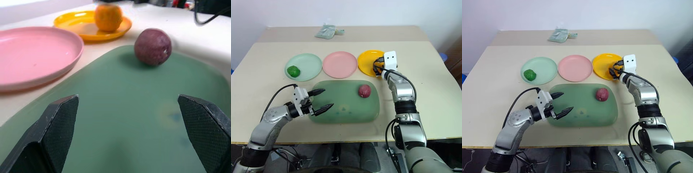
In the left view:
Between the orange ball at <108, 16> and pixel <210, 157>, the distance is 13.4 inches.
A straight line from pixel <199, 143> to pixel <88, 68> would be 7.7 inches long.
The distance between the camera and the orange ball at <108, 16> comes out to 13.2 inches.
The depth of pixel <88, 68> is 9.4 inches.
The camera sees pixel <64, 40> at a depth of 12.0 inches.
Looking through the camera, pixel <199, 143> is about 3.0 inches away.
Measured from the camera, pixel <148, 40> sits behind pixel <210, 157> by 6.0 inches.
